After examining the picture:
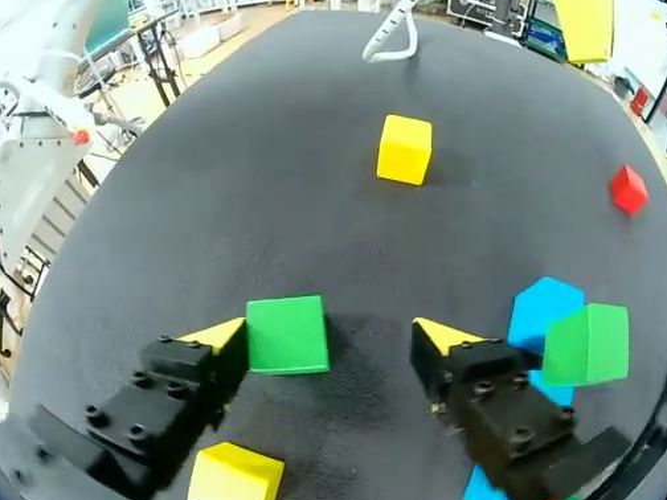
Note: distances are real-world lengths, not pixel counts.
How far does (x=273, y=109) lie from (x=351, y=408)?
228 mm

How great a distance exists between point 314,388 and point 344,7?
12.174ft

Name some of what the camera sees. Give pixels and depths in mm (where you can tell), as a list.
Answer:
- small green cube (289, 333): 103 mm
- yellow cube (237, 483)

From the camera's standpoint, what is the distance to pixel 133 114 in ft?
5.25

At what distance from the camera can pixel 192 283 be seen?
14.4 cm

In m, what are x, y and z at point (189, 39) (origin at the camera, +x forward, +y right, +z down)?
(1.866, -1.433, -2.002)

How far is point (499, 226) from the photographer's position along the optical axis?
0.15 m

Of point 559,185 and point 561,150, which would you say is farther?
point 561,150

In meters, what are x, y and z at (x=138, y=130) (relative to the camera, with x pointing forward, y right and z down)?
(0.500, -0.469, -0.270)

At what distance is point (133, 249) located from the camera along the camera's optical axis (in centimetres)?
15.5

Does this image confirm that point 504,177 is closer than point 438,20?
Yes

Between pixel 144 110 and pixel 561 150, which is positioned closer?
pixel 561 150

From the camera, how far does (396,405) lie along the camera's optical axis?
0.11 m

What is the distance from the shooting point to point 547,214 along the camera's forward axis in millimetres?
156

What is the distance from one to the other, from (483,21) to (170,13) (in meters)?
3.21

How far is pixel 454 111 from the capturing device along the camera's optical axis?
0.21 metres

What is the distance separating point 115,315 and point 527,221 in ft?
0.90

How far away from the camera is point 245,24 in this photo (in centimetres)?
245.4
